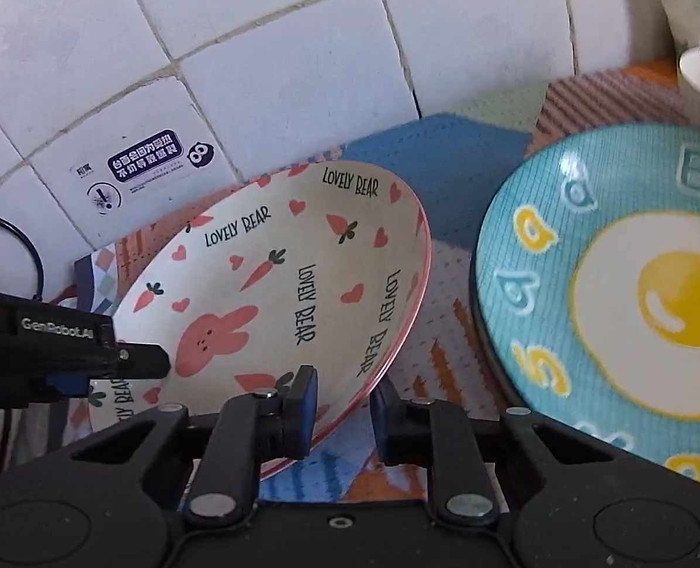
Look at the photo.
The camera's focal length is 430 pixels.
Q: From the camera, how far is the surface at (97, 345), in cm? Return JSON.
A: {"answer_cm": 15.3}
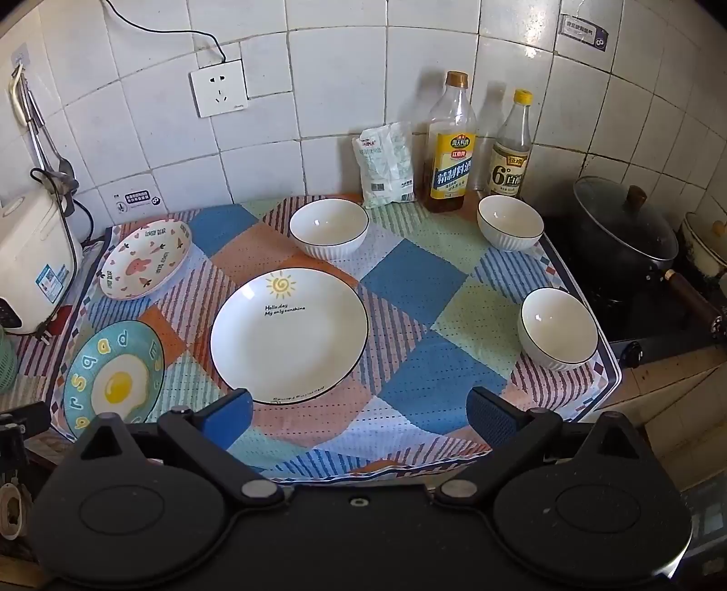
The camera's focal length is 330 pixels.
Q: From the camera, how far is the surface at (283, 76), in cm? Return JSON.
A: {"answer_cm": 43.5}
